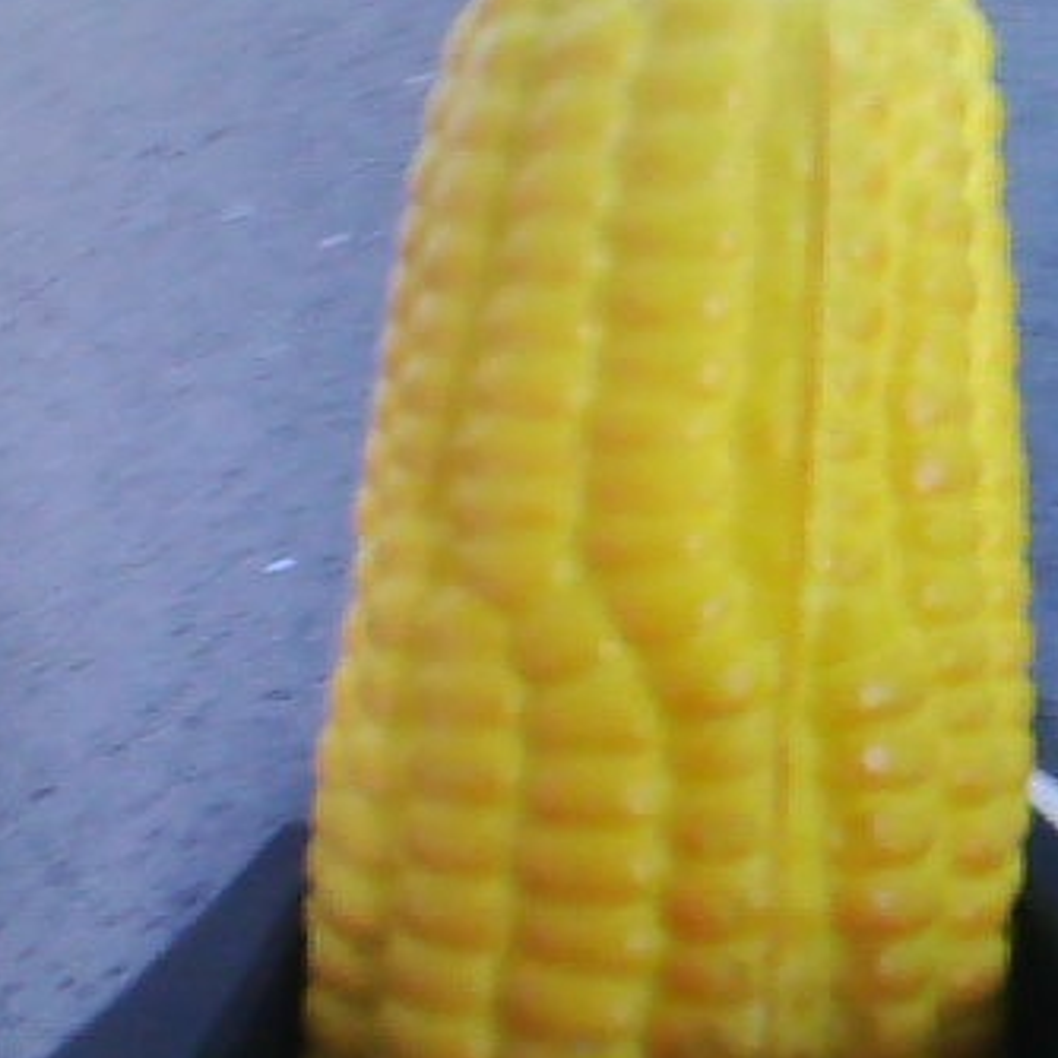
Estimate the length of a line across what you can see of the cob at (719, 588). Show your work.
Real size ≈ 4.3 cm
Edge pixels: (357, 577), (1031, 599)
Size in the image = sqrt((1031 - 357)^2 + (599 - 577)^2) = 674 px
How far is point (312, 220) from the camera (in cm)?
34.9
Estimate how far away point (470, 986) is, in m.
0.087
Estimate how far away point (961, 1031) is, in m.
0.093
